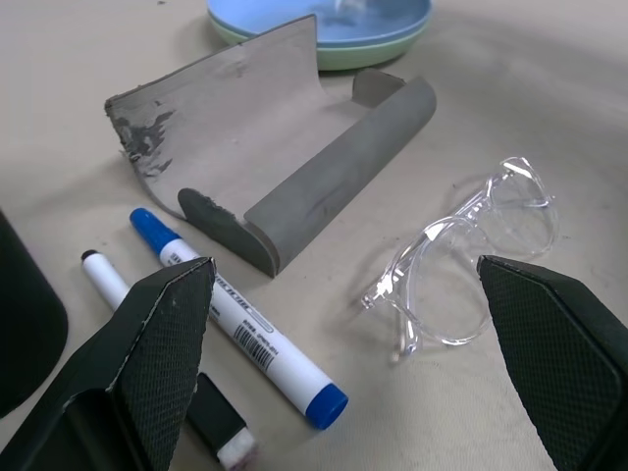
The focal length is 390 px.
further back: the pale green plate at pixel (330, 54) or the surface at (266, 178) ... The pale green plate at pixel (330, 54)
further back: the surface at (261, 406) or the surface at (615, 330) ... The surface at (261, 406)
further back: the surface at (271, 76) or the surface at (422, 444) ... The surface at (271, 76)
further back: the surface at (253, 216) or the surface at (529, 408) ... The surface at (253, 216)
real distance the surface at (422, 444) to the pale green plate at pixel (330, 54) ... 0.216 meters
